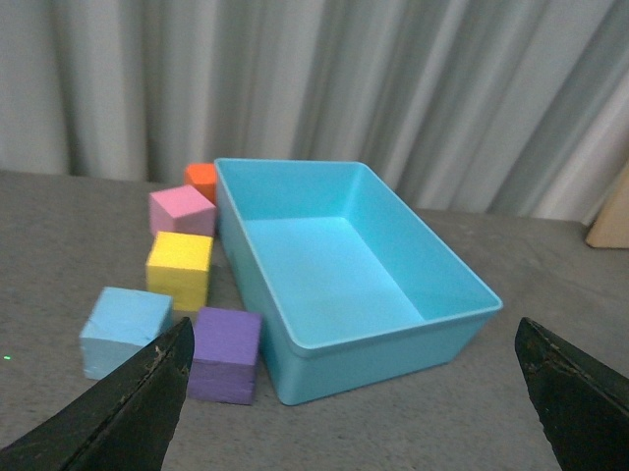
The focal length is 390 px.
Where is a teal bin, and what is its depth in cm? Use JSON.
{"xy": [393, 348], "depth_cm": 36.1}
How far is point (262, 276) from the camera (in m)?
0.35
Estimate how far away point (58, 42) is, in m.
0.52
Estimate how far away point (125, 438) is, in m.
0.07
